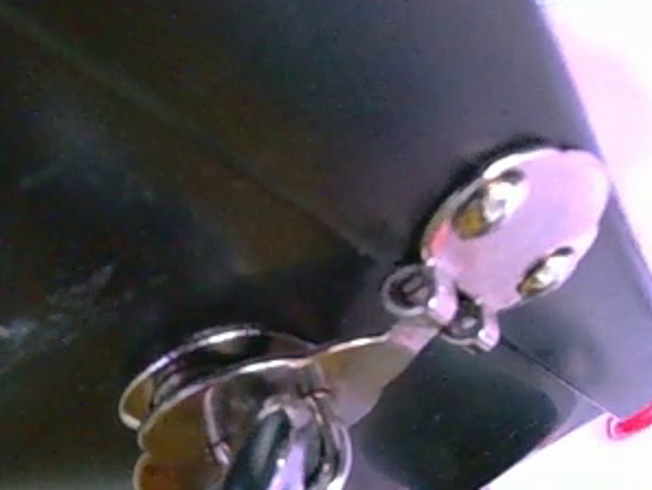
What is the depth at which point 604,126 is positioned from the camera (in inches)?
27.54

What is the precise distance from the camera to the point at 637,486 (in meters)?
0.602

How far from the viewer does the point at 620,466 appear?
2.006ft

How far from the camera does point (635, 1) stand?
72.1 centimetres

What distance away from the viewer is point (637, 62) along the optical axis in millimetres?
704

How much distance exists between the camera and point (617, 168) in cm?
68.5
